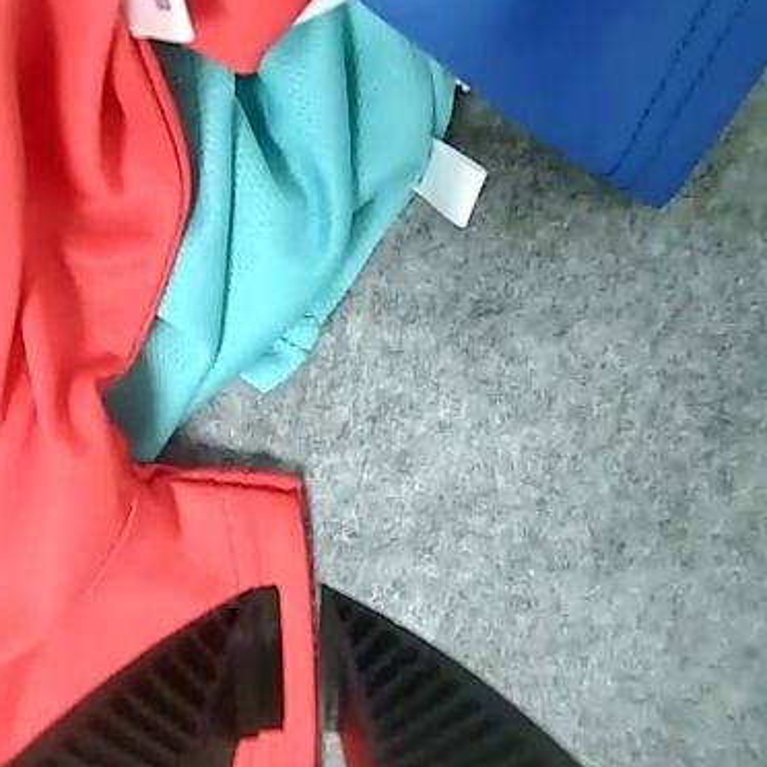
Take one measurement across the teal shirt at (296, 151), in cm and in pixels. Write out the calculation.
Physical span ~ 7.4 cm
Endpoints: (257, 390), (322, 2)
Span in pixels = sqrt((322 - 257)**2 + (390 - 2)**2) = 393 px
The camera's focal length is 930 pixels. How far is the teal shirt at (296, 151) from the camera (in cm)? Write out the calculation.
Distance = focal length * physical span / span in pixels = 930 * 7.4 / 393 = 17.5 cm
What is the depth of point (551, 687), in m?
0.226
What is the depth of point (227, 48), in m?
0.139
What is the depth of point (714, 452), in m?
0.210
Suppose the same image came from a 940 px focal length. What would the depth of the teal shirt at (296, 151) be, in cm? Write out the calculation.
Distance = focal length * physical span / span in pixels = 940 * 7.4 / 393 = 17.7 cm
